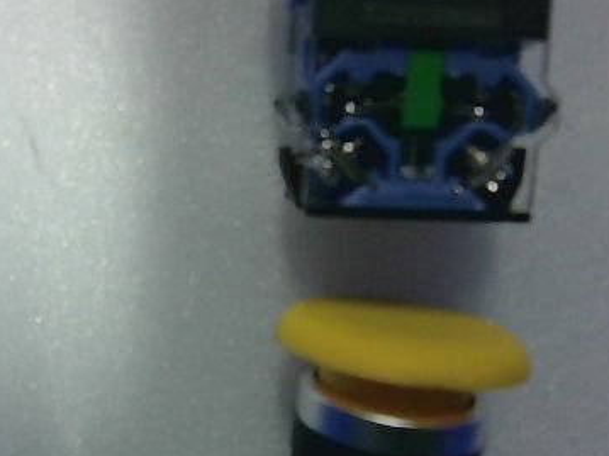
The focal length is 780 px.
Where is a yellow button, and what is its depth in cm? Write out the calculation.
Location: (406, 346)
Opposite edges: (277, 331), (528, 359)
Size in pixels = √((528 − 277)² + (359 − 331)²) = 253 px
Physical size ≈ 4.3 cm
Depth = focal length × physical size ÷ size in pixels = 780 × 4.3 ÷ 253 = 13.3 cm
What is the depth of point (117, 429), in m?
0.165
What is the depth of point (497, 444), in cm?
16.5
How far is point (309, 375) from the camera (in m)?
0.141
